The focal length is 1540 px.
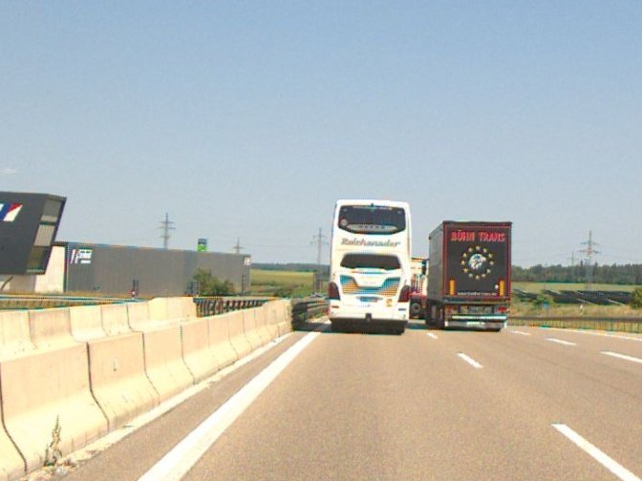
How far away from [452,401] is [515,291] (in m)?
36.9

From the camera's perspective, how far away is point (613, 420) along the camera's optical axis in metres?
17.3

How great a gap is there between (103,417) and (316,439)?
2143 millimetres

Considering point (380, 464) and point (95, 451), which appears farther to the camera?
point (95, 451)

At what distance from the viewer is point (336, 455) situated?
13474mm

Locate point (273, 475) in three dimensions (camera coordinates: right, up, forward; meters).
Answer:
(-0.37, -1.75, 12.04)

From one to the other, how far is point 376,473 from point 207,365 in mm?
12329

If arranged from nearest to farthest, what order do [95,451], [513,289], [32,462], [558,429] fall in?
[32,462] → [95,451] → [558,429] → [513,289]

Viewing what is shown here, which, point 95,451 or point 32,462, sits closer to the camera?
point 32,462

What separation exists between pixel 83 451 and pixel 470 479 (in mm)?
3845

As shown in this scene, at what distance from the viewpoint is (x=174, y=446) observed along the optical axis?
14041 millimetres

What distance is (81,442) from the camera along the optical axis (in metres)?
13.9

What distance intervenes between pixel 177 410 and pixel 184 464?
17.4 ft

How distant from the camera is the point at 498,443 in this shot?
14716 mm

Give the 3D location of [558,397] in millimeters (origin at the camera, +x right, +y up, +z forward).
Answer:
(3210, -2025, 20711)

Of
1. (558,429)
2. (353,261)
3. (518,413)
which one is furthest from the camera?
(353,261)

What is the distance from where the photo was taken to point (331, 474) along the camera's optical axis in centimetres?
1212

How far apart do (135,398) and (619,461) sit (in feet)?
20.0

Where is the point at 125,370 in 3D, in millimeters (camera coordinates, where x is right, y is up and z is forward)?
(-2169, -1383, 17304)

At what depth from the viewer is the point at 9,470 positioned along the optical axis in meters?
11.3

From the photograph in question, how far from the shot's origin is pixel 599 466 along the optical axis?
12.8 m

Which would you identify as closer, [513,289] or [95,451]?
[95,451]

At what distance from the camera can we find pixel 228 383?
74.9ft
